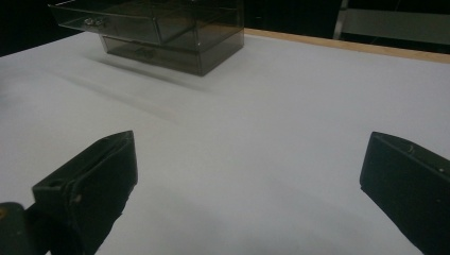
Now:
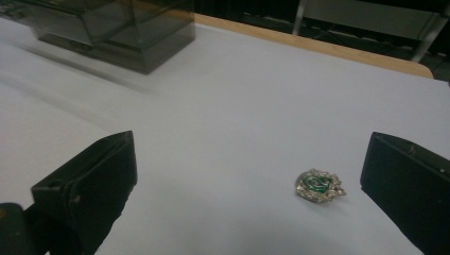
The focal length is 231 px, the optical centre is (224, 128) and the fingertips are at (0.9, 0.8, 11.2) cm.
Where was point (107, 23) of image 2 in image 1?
[174, 27]
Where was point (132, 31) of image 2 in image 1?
[192, 35]
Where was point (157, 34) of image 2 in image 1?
[214, 38]
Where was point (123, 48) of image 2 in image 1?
[182, 52]
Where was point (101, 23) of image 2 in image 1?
[169, 26]
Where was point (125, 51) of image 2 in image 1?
[184, 55]
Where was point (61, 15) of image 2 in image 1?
[138, 20]
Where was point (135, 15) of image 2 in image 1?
[196, 20]
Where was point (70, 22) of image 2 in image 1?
[145, 26]
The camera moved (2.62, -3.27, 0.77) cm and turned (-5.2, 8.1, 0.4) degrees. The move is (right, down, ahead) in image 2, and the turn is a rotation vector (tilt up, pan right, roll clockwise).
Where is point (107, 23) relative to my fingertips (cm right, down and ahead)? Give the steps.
Match in image 1: (174, 27)
Lens distortion: small
With the camera's turn undone = (174, 27) rotated by (5.2, -8.1, -0.4) degrees = (134, -4)
Disparity in x = 134 − 107 = 27 px
Pixels from centre = 134 − 224 = -90 px
Depth = (focal length × move right − pixels from centre × move ahead) / disparity = (231 × 2.62 − (-90) × 0.77) / 27 = (605.22 − (-69.3)) / 27 = 674.52 / 27 = 25.0 cm
Right of the camera = (x − centre x) × depth / focal length = (107 − 224) × 25.0 / 231 = -12.7 cm
Down from the camera = (y − centre y) × depth / focal length = (23 − 128) × 25.0 / 231 = -11.4 cm
Offset = (right, down, depth) − fingertips = (-12.7, -11.4, 25.0) − (0.9, 0.8, 11.2) = (-13.6, -12.2, 13.8) cm
Between the fingers? no
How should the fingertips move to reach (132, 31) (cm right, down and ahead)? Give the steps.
Match in image 1: (192, 35)
Lens distortion: small
With the camera's turn undone = (192, 35) rotated by (5.2, -8.1, -0.4) degrees = (155, 7)
Disparity in y = 7 − 31 = -24 px
Pixels from centre = 7 − 128 = -121 px
Depth = (focal length × move down − pixels from centre × move ahead) / disparity = (231 × (-3.27) − (-121) × 0.77) / (-24) = (-755.37 − (-93.17)) / (-24) = -662.2 / (-24) = 27.6 cm
Right of the camera ≈ -11.1 cm
Down from the camera ≈ -11.7 cm
Offset = (right, down, depth) − fingertips = (-11.1, -11.7, 27.6) − (0.9, 0.8, 11.2) = (-12.0, -12.5, 16.4) cm
Between the fingers? no
